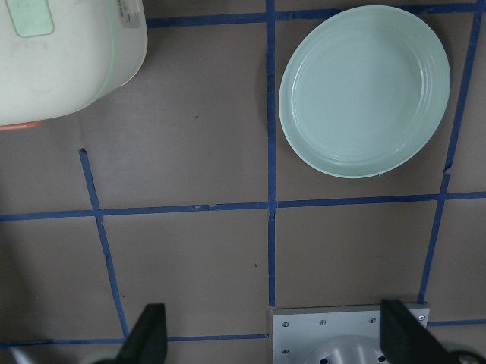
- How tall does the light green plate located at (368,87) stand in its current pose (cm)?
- 2.3 centimeters
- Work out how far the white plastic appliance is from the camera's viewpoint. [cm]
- 23.9 centimeters
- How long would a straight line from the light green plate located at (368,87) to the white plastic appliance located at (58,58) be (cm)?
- 33.3 centimeters
